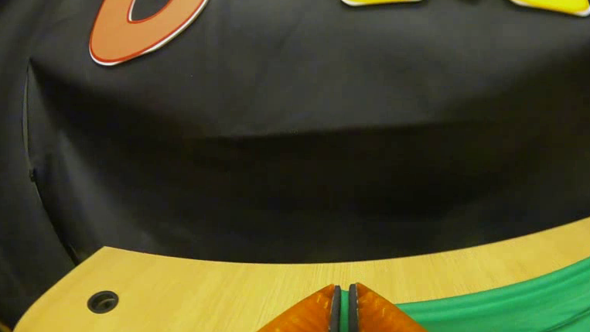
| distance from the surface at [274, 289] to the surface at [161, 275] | 17.4 centimeters |
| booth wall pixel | [354, 130] |
